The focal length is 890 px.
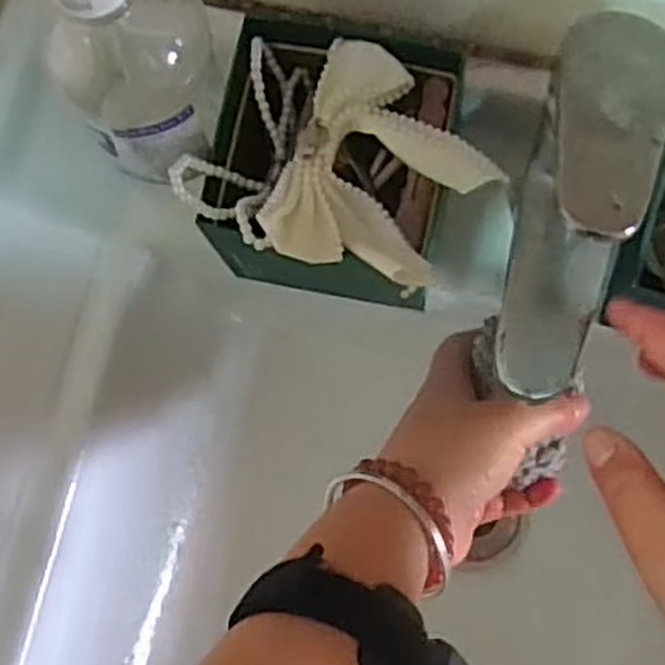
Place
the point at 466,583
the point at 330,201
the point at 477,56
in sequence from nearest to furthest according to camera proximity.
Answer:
the point at 330,201 < the point at 477,56 < the point at 466,583

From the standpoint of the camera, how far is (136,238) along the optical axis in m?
0.480

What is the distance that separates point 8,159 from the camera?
0.459 metres

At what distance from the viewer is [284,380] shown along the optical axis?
1.791ft

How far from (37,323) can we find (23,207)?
0.191 feet

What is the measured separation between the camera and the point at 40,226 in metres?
0.464

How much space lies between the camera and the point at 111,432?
472 millimetres

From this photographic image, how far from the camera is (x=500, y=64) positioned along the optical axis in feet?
1.437

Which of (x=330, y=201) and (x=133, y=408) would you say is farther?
(x=133, y=408)

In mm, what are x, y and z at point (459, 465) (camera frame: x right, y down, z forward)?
(53, 56, 371)

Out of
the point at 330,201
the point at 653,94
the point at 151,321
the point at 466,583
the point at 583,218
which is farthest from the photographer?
the point at 466,583

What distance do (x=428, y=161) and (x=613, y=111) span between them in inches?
3.96

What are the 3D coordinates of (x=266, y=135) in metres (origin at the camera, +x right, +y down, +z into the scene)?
(-0.030, -0.089, 0.410)

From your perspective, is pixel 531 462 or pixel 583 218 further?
pixel 531 462

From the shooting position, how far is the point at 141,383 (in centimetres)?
48.6

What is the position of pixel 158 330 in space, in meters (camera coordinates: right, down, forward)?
(-0.094, -0.001, 0.494)

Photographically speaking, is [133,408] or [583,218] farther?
[133,408]

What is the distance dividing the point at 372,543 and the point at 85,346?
205mm

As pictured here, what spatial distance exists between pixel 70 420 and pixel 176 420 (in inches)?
2.44

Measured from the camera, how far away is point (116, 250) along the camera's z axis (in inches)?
18.75

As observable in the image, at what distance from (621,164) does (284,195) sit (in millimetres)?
148

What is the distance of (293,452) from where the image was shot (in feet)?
1.801

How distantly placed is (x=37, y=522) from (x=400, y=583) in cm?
20.5
